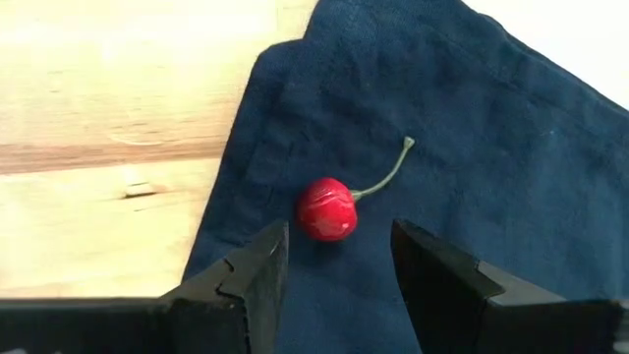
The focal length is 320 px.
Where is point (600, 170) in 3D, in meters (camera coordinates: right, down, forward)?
(0.122, -0.004, 0.136)

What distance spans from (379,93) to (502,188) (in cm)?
6.7

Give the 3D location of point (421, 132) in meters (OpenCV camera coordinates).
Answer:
(0.040, -0.018, 0.120)

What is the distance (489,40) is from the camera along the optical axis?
114 millimetres

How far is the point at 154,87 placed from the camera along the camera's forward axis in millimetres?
109

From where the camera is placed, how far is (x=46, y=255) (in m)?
0.116

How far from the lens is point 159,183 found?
0.382ft

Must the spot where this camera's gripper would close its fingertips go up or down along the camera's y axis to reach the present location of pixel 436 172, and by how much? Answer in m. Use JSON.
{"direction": "up", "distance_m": 0.022}

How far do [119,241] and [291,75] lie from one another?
0.291 ft

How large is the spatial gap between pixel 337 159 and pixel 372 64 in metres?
0.035

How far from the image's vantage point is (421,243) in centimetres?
8.5

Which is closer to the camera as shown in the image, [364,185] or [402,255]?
[402,255]

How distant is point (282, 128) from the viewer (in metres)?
0.109

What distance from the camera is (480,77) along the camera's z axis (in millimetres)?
118

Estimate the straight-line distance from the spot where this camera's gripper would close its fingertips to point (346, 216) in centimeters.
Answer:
0.7

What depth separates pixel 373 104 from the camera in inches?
4.44

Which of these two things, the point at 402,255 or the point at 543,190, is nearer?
the point at 402,255

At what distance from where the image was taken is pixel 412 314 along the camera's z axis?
9.0 cm

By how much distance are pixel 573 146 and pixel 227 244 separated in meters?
0.147

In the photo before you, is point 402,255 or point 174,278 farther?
point 174,278

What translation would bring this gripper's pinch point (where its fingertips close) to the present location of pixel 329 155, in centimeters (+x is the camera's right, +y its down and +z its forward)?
(-0.5, -2.8, 0.7)

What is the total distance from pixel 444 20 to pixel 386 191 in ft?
0.205

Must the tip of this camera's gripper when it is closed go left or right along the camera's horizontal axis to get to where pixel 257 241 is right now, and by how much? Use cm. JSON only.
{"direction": "left", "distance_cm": 2.6}

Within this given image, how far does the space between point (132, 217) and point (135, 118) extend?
0.037 metres

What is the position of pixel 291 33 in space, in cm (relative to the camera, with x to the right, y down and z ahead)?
(-0.9, -5.1, 11.1)
